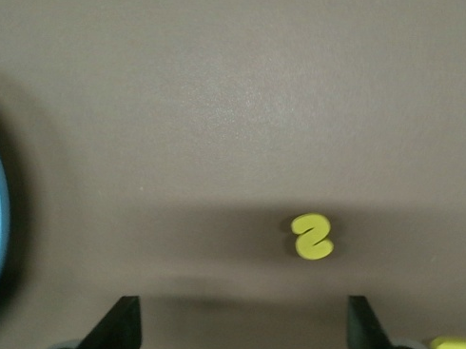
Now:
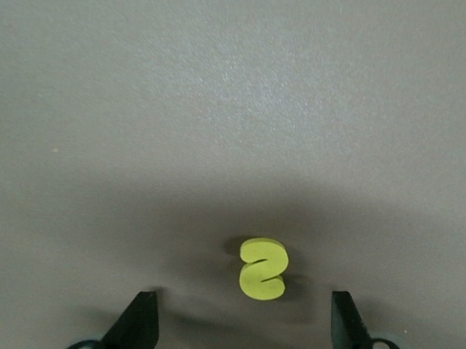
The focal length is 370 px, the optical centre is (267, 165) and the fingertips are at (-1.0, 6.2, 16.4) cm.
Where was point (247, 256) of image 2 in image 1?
[298, 229]
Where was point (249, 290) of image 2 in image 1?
[305, 254]
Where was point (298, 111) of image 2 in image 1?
[307, 114]
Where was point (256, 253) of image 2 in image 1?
[305, 225]
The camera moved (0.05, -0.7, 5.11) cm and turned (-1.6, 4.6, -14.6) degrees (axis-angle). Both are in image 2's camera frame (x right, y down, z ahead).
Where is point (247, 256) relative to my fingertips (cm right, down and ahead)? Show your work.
In image 1: (298, 229)
Lens distortion: small
Without the rotation = (298, 229) rotated by (1.6, -4.6, 14.6) degrees = (253, 220)
Shift in y = 220 − 256 = -36 px
Pixels from centre = 220 − 165 = 55 px
Depth = (focal length × move down − pixels from centre × move ahead) / shift = (370 × (-0.7) − 55 × 5.11) / (-36) = (-259 − 281.05) / (-36) = -540.05 / (-36) = 15.0 cm
Right of the camera = (x − centre x) × depth / focal length = (247 − 267) × 15.0 / 370 = -0.8 cm
Down from the camera = (y − centre y) × depth / focal length = (256 − 165) × 15.0 / 370 = 3.7 cm
From the fingertips = (right, down, depth) − fingertips = (-0.8, 3.7, 15.0) − (-1.0, 6.2, 16.4) = (0.2, -2.5, -1.4) cm
Between the fingers? no
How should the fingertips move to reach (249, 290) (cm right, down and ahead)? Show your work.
In image 1: (305, 254)
Lens distortion: small
Without the rotation = (305, 254) rotated by (1.6, -4.6, 14.6) degrees = (253, 246)
Shift in y = 246 − 290 = -44 px
Pixels from centre = 246 − 165 = 81 px
Depth = (focal length × move down − pixels from centre × move ahead) / shift = (370 × (-0.7) − 81 × 5.11) / (-44) = (-259 − 413.91) / (-44) = -672.91 / (-44) = 15.3 cm
Right of the camera = (x − centre x) × depth / focal length = (249 − 267) × 15.3 / 370 = -0.7 cm
Down from the camera = (y − centre y) × depth / focal length = (290 − 165) × 15.3 / 370 = 5.2 cm
From the fingertips = (right, down, depth) − fingertips = (-0.7, 5.2, 15.3) − (-1.0, 6.2, 16.4) = (0.3, -1.0, -1.1) cm
Between the fingers? maybe
